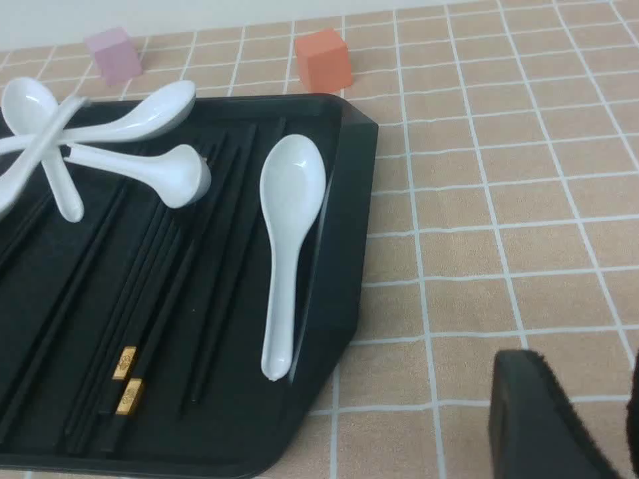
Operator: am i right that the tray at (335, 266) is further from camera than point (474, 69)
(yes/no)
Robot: No.
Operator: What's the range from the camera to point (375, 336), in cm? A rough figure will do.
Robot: 33 centimetres.
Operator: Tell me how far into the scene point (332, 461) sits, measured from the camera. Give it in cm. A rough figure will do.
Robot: 28 centimetres.
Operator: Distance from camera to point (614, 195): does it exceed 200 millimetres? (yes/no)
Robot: Yes.
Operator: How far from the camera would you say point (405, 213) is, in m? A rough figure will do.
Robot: 0.39 metres.
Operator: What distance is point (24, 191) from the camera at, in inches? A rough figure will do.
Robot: 18 inches.
